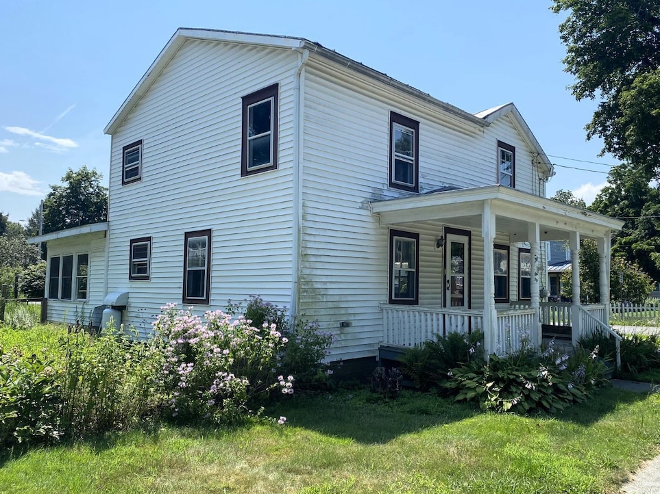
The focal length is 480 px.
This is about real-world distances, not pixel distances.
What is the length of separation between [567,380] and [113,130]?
1374cm

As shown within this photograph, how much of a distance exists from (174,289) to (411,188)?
20.4ft

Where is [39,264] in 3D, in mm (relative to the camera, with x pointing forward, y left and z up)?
(31333, 18962, -1138)

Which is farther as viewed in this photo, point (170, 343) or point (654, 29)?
point (654, 29)

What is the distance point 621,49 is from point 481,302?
41.6 ft

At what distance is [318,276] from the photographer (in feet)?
29.5

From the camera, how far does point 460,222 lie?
11418 mm

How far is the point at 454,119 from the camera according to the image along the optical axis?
12379 millimetres

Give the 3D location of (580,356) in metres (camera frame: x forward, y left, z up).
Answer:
(8.52, -4.47, -1.96)

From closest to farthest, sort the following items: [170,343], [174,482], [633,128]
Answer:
[174,482] < [170,343] < [633,128]

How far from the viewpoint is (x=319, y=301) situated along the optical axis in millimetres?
8979

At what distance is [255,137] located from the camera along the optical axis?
9.93m

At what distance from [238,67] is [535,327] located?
8291 mm

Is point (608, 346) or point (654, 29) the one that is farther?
point (654, 29)

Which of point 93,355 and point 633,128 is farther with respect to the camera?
point 633,128

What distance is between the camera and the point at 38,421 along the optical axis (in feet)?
16.6

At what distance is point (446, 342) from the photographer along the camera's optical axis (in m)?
8.41

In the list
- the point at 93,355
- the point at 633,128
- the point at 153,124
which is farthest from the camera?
the point at 633,128

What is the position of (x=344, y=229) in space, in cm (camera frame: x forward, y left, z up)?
(954, -29, 35)

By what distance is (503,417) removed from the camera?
6.50 meters

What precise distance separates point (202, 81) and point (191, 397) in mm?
8105

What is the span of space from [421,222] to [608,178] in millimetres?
44188

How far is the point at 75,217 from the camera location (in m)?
37.2
